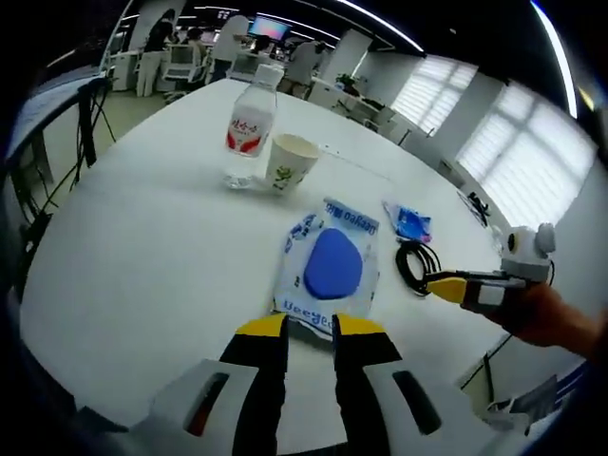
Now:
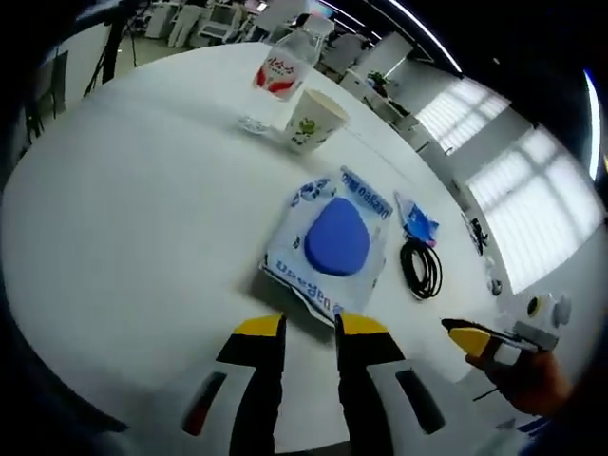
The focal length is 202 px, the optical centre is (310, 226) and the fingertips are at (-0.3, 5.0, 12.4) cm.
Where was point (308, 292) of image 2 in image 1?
[312, 321]
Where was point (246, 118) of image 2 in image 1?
[229, 175]
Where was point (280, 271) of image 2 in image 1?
[287, 309]
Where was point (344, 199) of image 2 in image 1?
[331, 228]
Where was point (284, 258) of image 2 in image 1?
[289, 298]
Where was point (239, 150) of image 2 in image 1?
[228, 208]
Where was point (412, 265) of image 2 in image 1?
[408, 267]
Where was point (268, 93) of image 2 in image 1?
[240, 154]
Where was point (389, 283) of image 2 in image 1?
[387, 290]
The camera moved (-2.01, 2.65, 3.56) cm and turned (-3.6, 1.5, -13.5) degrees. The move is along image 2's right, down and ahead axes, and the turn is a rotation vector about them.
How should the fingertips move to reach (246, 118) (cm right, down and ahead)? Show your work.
In image 1: (229, 175)
Lens distortion: too large to triangulate
Depth by eye ≈ 22.3 cm
Right of the camera ≈ -8.3 cm
Down from the camera ≈ -13.9 cm
Offset = (right, down, depth) - fingertips = (-8.3, -13.9, 22.3) - (-0.3, 5.0, 12.4) = (-8.0, -18.9, 9.9) cm
Is that point where the fingertips would close? no
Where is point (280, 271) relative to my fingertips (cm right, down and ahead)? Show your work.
In image 1: (287, 309)
Lens distortion: too large to triangulate
Depth by eye ≈ 14.2 cm
Right of the camera = (x - centre x) · depth / focal length = (280 - 310) · 14.2 / 202 = -2.1 cm
Down from the camera = (y - centre y) · depth / focal length = (271 - 226) · 14.2 / 202 = 3.2 cm
Offset = (right, down, depth) - fingertips = (-2.1, 3.2, 14.2) - (-0.3, 5.0, 12.4) = (-1.8, -1.8, 1.8) cm
Is that point where the fingertips would close? no
